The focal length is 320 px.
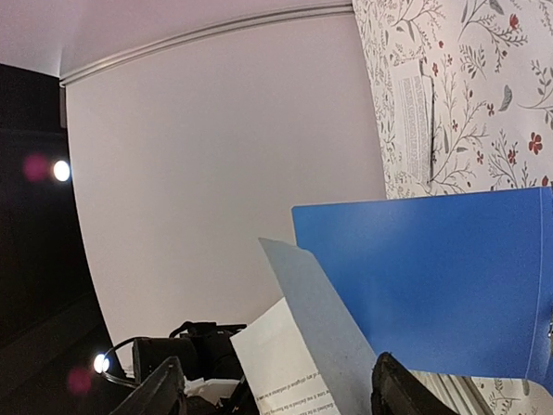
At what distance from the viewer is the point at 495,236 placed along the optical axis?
0.640ft

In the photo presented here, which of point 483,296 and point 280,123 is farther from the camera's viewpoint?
point 280,123

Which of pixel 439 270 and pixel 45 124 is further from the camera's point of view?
pixel 45 124

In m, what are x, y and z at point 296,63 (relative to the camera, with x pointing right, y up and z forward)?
(0.053, 0.376, 0.771)

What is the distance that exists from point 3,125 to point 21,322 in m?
1.514

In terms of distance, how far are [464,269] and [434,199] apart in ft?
0.198

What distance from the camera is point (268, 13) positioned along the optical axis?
73.5 cm

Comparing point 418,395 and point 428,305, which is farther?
point 428,305

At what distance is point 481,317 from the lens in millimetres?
205

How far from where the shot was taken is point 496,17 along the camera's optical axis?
0.591ft

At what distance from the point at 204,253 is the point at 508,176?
77.3cm

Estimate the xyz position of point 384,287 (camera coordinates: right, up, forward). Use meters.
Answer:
(0.094, -0.069, 0.258)

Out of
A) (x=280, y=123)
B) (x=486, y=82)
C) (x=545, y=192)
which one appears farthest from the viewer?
(x=280, y=123)

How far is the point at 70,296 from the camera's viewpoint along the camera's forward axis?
2343 mm

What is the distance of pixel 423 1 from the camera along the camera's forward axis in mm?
305

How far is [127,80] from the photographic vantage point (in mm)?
820

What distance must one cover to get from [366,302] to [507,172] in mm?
172

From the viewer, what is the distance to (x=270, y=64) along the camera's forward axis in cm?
77.8

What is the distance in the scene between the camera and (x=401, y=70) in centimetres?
45.6

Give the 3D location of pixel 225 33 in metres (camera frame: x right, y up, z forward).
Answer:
(-0.141, 0.478, 0.776)

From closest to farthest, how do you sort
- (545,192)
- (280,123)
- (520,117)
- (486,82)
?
(545,192) → (520,117) → (486,82) → (280,123)

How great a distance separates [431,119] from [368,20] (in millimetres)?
346

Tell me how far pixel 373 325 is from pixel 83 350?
9.824 ft
